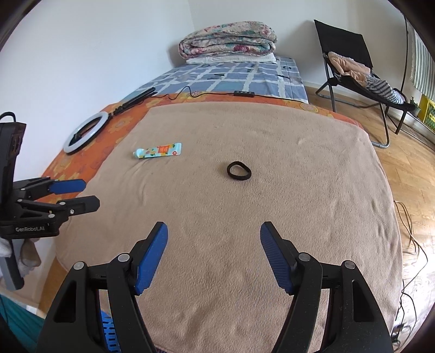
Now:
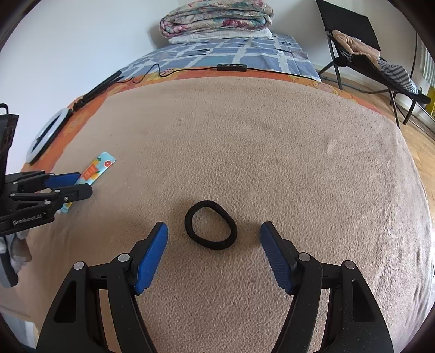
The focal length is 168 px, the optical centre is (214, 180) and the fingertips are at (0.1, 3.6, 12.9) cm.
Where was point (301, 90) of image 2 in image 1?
[289, 110]
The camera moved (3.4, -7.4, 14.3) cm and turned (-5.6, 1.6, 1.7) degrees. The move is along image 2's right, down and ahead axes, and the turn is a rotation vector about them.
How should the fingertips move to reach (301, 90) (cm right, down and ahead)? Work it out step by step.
Same point in image 1: (289, 110)
Lens distortion: too large to triangulate
Depth by eye ~ 21.0 cm
Right of the camera ~ 13.9 cm
Down from the camera ~ -14.3 cm
Offset = (right, down, depth) - fingertips = (13.9, -14.3, 21.0) - (0.1, 3.6, 12.9) = (13.8, -17.9, 8.1) cm
Between the fingers? no
